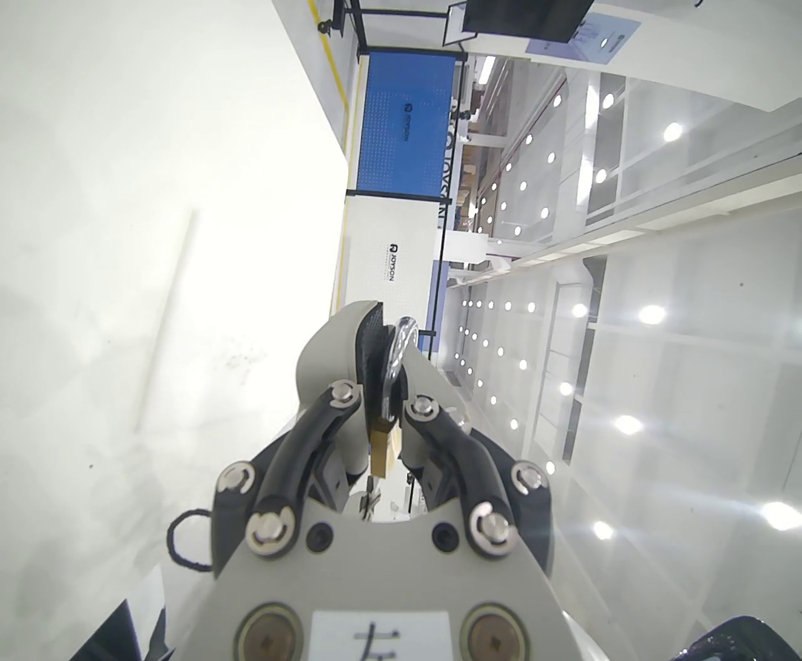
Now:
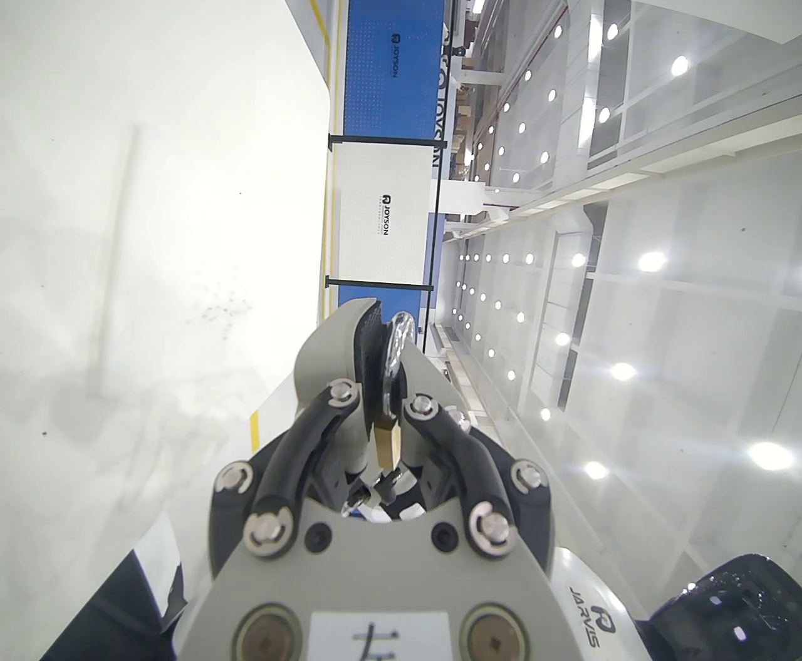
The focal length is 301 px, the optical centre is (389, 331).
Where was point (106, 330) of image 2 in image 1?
[152, 376]
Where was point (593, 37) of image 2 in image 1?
[590, 106]
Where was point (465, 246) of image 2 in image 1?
[468, 293]
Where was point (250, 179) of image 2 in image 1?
[278, 243]
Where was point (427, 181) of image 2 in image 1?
[433, 231]
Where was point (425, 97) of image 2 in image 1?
[433, 157]
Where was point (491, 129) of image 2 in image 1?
[494, 186]
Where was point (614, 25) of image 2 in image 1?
[610, 95]
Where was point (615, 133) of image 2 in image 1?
[612, 192]
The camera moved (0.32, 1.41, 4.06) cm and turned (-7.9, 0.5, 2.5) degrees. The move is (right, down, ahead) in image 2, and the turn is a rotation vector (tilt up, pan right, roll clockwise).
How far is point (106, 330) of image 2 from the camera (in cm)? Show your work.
Same point in image 1: (152, 376)
Lens distortion: too large to triangulate
Depth ≈ 20.4 cm
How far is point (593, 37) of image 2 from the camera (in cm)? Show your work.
Same point in image 1: (590, 106)
Lens distortion: too large to triangulate
Depth ≈ 494.7 cm
